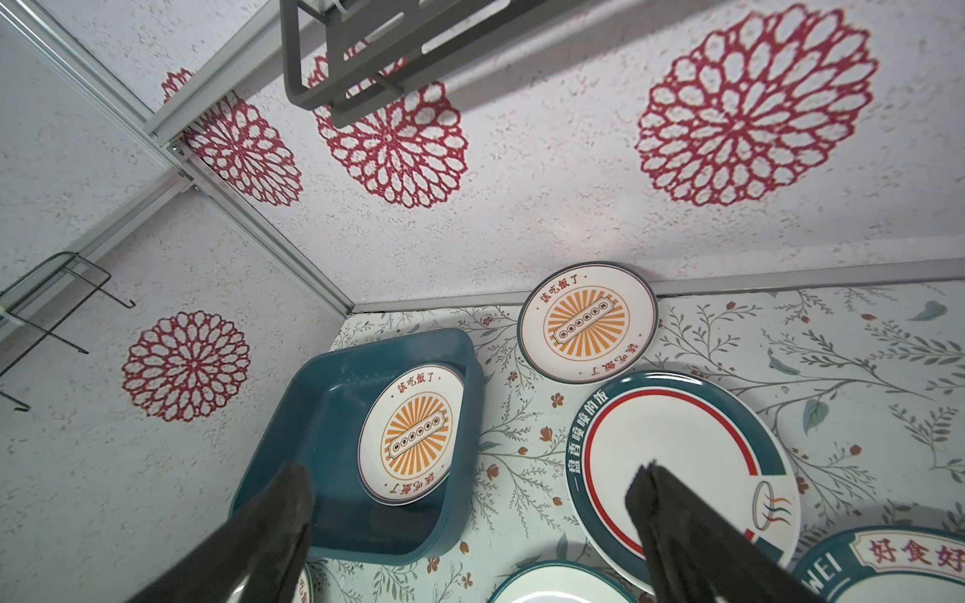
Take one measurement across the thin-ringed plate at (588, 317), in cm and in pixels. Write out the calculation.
Actual span ≈ 17.6 cm
Edge pixels: (517, 332), (657, 312)
Apparent span = √((657 − 517)² + (332 − 312)²) = 141 px
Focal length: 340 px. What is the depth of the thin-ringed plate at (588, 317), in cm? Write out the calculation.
Depth = focal length × actual span / apparent span = 340 × 17.6 / 141 = 42.4 cm
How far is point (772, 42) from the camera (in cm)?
26.3
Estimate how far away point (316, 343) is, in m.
0.757
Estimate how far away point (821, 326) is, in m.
0.328
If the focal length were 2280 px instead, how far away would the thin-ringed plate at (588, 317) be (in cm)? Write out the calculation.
Depth = focal length × actual span / apparent span = 2280 × 17.6 / 141 = 284.6 cm
